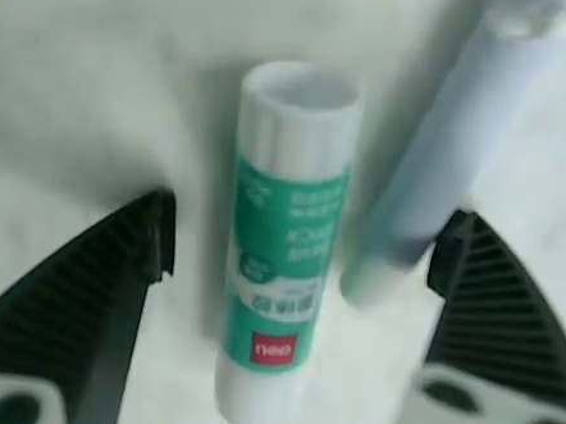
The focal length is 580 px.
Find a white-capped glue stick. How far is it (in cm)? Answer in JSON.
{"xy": [299, 115], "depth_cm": 10.0}
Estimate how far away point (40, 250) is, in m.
0.138
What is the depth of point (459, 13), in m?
0.106
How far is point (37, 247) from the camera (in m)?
0.138
